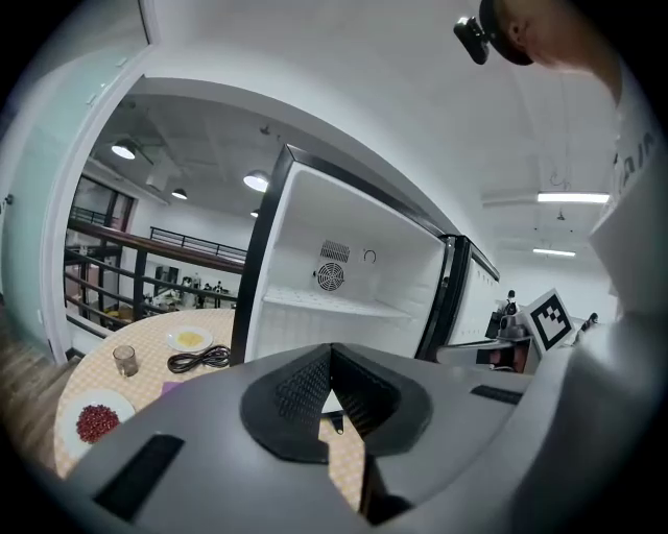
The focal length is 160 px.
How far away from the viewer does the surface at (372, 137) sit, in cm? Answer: Around 99.7 centimeters.
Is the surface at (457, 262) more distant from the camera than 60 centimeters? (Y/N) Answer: N.
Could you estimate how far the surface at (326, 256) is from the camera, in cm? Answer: Around 38.8 centimeters.
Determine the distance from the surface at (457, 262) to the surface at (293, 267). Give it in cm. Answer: Around 36.9 centimeters.
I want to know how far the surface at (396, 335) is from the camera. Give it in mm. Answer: Around 401 millimeters.
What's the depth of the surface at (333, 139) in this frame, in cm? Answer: Around 99.2 centimeters.
